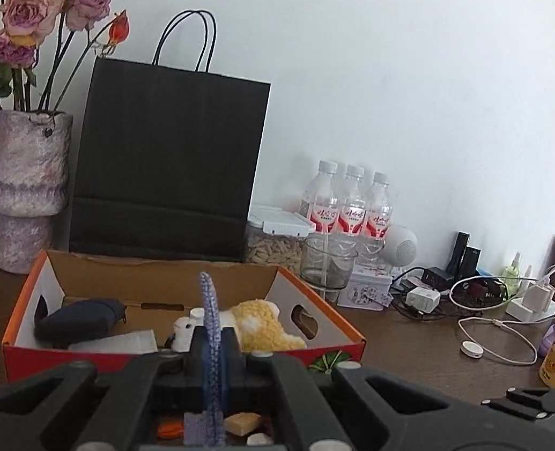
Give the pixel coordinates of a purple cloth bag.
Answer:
(211, 361)

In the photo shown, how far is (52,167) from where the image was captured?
1.594 ft

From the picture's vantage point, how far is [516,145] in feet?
2.957

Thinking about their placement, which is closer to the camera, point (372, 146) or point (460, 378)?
point (460, 378)

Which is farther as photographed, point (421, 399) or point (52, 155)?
point (52, 155)

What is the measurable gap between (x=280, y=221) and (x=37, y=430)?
1.887ft

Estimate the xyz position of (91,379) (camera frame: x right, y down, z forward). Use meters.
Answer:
(-0.042, 0.036, 0.080)

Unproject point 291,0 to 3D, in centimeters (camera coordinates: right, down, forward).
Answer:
(3.9, -39.8, 63.2)

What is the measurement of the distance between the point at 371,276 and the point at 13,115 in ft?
1.976

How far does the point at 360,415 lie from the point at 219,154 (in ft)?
1.660

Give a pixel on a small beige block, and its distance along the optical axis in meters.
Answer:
[241,424], 0.314 meters

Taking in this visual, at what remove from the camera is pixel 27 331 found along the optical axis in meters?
0.293

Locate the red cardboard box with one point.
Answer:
[89,354]

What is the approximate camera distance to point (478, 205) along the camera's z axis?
2.946 feet

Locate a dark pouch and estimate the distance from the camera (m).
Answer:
[82,319], 0.328 m

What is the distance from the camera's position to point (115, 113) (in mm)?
497

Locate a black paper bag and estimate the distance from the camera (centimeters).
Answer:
(167, 162), 53.6 centimeters

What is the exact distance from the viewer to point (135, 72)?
1.630ft

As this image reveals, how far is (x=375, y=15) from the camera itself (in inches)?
27.12

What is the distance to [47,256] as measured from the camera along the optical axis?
0.441 m

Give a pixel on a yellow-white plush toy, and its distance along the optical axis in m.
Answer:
(265,321), 0.399 m

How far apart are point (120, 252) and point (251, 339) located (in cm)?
26.6

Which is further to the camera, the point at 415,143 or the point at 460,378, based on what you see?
the point at 415,143
